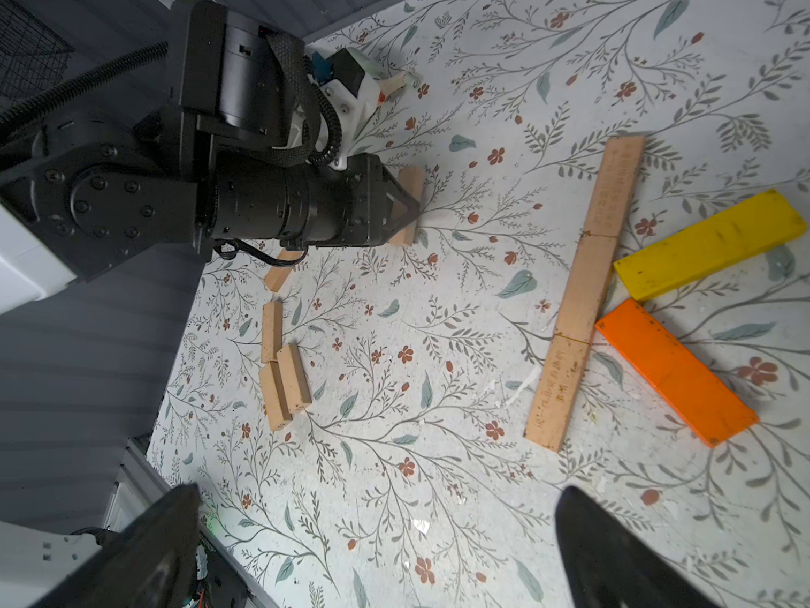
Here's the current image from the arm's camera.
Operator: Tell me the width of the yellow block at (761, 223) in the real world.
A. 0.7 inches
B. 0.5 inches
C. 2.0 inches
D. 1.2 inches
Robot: D
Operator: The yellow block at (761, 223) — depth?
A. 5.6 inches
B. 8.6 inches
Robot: B
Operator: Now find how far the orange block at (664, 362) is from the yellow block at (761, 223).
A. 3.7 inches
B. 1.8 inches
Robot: A
